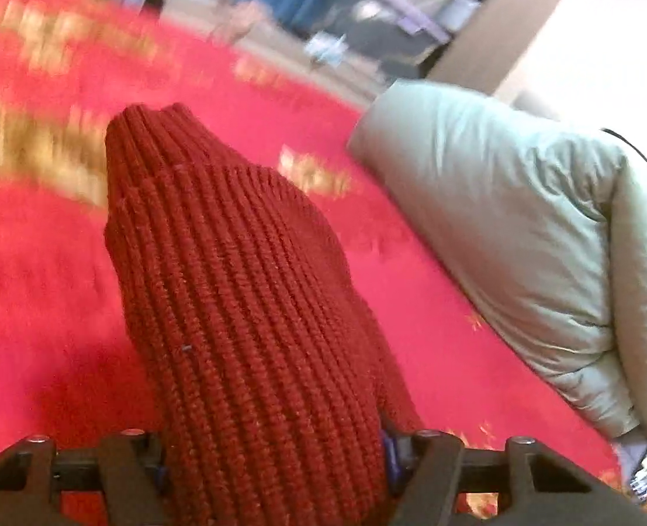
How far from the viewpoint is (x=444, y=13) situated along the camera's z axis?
2.118m

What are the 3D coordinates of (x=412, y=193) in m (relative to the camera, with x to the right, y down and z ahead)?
(0.192, -0.149, 0.918)

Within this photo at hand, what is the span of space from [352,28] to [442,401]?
1.919 meters

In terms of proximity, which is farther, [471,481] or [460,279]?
[460,279]

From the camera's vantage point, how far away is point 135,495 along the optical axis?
0.065 meters

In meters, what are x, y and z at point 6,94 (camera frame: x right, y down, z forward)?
(-0.408, -0.237, 0.433)

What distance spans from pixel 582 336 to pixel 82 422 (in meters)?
0.833

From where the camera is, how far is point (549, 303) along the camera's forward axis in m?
0.734

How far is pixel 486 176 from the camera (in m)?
0.777

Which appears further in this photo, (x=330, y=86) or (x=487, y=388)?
(x=330, y=86)

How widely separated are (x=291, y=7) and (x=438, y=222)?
1.959m

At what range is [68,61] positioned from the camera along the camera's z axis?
0.599m

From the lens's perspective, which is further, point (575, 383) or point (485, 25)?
point (485, 25)

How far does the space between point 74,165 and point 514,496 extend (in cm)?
48.6

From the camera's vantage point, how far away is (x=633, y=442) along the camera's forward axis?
77.8 cm

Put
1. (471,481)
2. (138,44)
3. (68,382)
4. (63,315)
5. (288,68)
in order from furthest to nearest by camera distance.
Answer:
(288,68)
(138,44)
(63,315)
(68,382)
(471,481)

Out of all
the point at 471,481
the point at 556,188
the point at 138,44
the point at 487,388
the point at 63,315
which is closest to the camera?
the point at 471,481

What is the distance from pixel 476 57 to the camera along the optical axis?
6.614ft

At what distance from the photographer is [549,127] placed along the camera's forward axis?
758 mm

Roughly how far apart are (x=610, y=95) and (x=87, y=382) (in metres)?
2.667

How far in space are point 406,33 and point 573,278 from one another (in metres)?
1.690

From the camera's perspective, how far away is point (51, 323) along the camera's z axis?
267 mm

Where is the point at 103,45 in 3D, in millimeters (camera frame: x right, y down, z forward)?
(-434, -459, 733)
